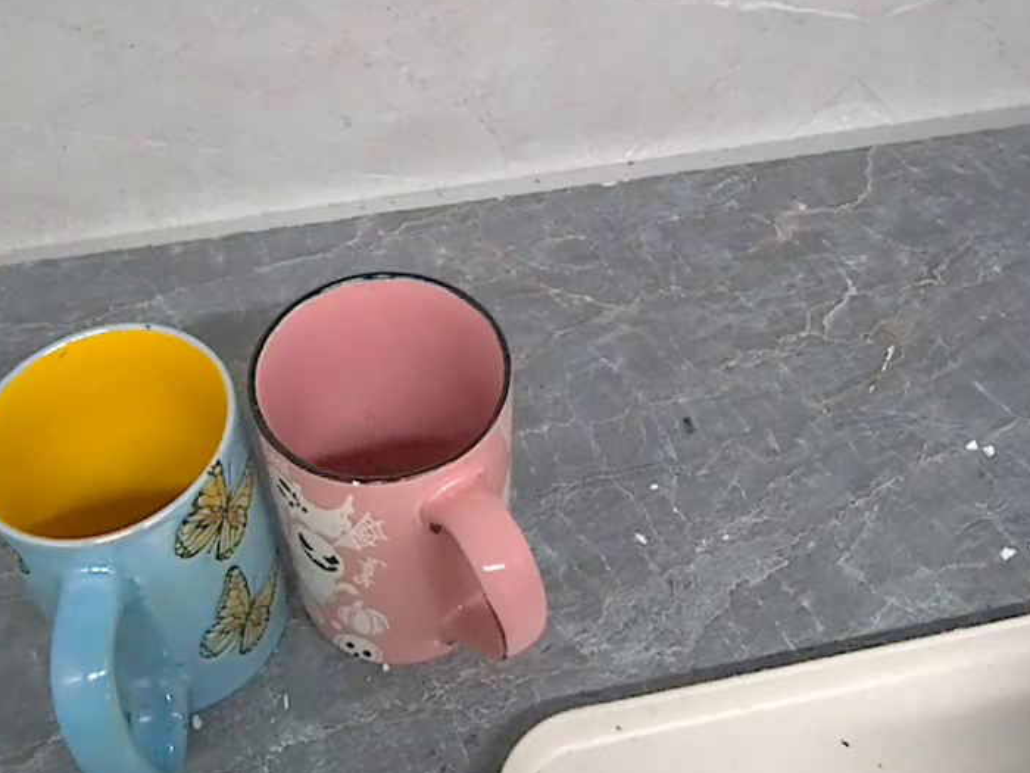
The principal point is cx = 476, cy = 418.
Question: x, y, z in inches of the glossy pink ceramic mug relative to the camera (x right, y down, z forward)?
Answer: -1.6, 0.1, 14.9

